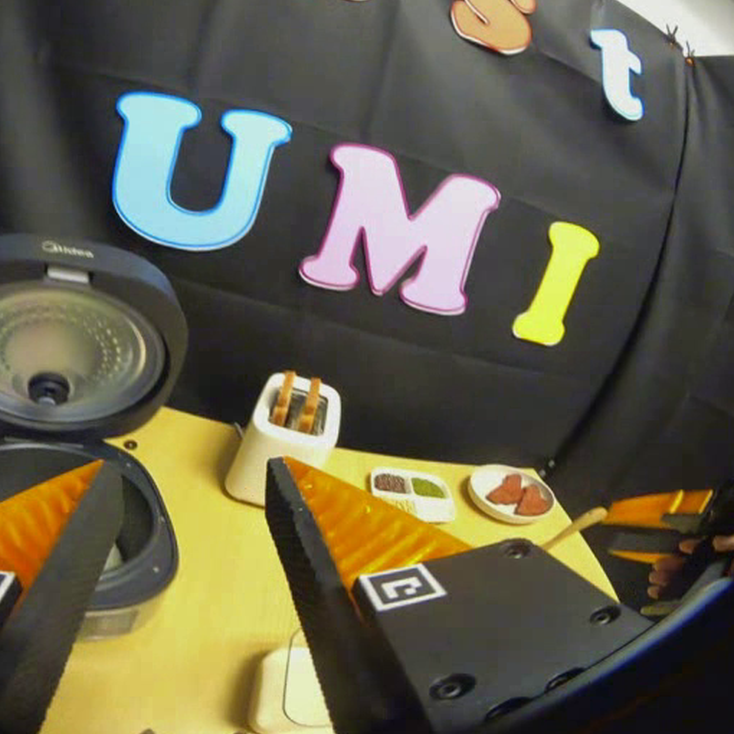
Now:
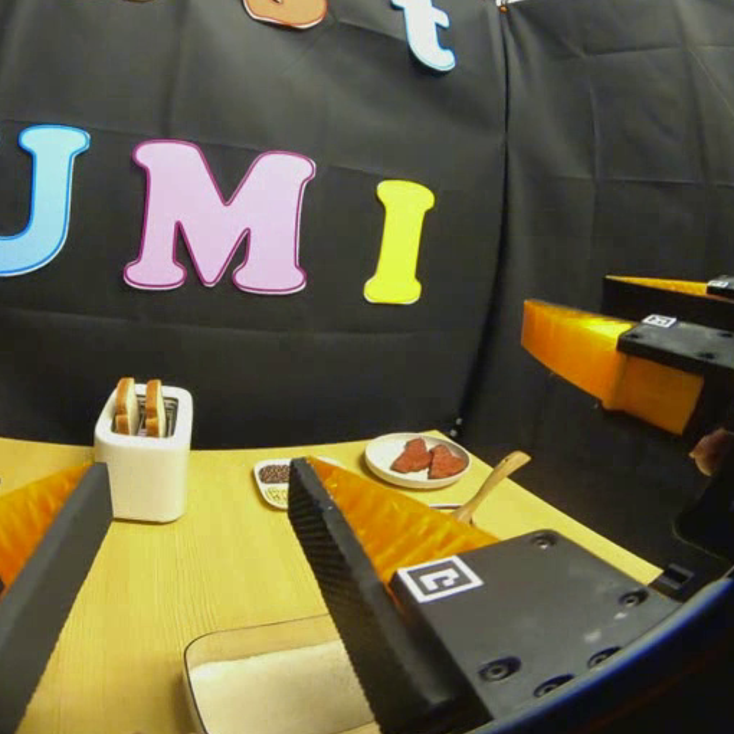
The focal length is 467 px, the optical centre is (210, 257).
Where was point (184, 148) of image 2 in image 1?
[380, 157]
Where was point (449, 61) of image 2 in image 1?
[637, 110]
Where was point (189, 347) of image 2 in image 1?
[344, 349]
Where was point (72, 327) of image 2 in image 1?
[240, 310]
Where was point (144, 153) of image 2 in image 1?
[341, 154]
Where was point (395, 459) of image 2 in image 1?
[492, 490]
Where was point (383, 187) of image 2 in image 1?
[555, 228]
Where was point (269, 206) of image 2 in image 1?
[449, 228]
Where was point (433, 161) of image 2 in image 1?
[605, 211]
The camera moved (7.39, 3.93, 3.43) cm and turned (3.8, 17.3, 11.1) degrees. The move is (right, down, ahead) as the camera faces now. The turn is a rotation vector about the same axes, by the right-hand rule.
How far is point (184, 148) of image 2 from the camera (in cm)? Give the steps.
Same point in image 1: (380, 157)
Lens distortion: too large to triangulate
Estimated depth ~ 84.5 cm
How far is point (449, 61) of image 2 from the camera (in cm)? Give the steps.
Same point in image 1: (637, 110)
Lens distortion: too large to triangulate
Estimated depth ~ 95.5 cm
